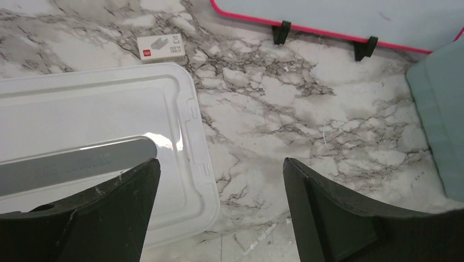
**If this image were displayed mirrored, would the part of the teal bin seen at 435,75 show up on the right or left half?**
left

**Would turning the camera left reduce the error in centring the teal bin seen at 435,75?**
no

